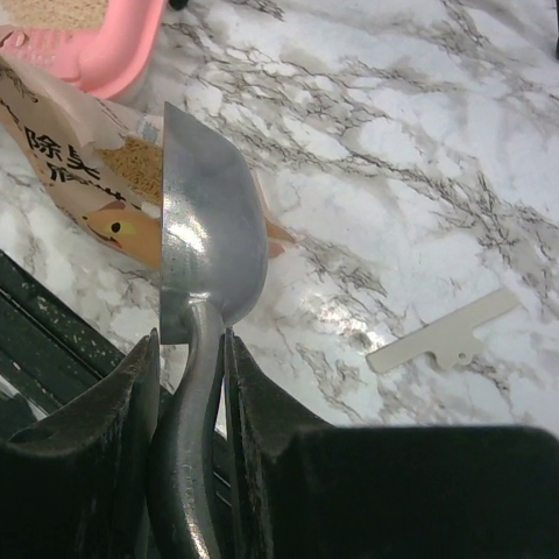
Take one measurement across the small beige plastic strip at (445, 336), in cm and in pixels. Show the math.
Real size ≈ 4.5 cm
Endpoints: (437, 319), (459, 363)
Size in the image = √((459 - 437)² + (363 - 319)²) = 49 px
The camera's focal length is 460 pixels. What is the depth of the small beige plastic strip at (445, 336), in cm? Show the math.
Depth = focal length · real size / size in the image = 460 · 4.5 / 49 = 42.2 cm
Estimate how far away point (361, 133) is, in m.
0.463
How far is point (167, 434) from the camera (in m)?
0.109
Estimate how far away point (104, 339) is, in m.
0.477
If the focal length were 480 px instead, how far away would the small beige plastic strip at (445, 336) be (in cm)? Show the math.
Depth = focal length · real size / size in the image = 480 · 4.5 / 49 = 44.1 cm
